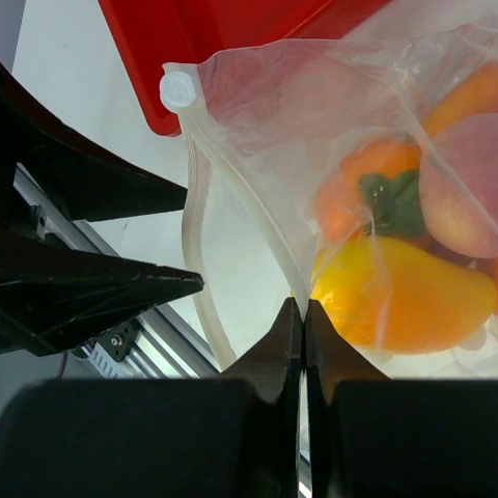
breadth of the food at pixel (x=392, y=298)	0.056 meters.
